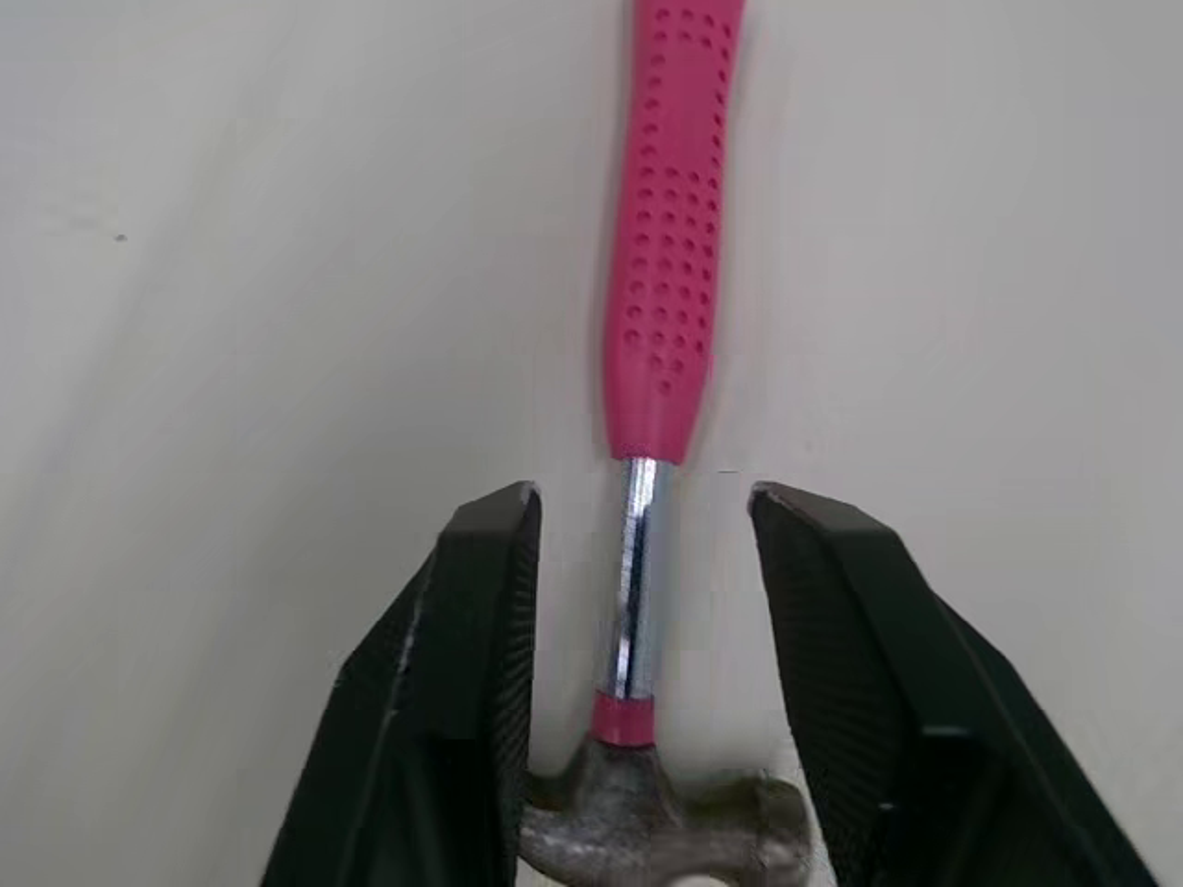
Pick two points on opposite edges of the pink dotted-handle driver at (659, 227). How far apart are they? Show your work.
Real span ≈ 1.9 cm
Edge pixels: (619, 224), (720, 233)
Apparent span = sqrt((720 - 619)^2 + (233 - 224)^2) = 101 px
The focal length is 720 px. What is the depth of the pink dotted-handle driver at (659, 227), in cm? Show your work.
Distance = focal length * real span / apparent span = 720 * 1.9 / 101 = 13.5 cm
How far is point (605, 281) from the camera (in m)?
0.143
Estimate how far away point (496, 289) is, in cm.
14.0
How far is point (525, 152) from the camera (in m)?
0.144
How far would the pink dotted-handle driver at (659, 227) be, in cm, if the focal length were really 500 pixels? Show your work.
Distance = focal length * real span / apparent span = 500 * 1.9 / 101 = 9.4 cm
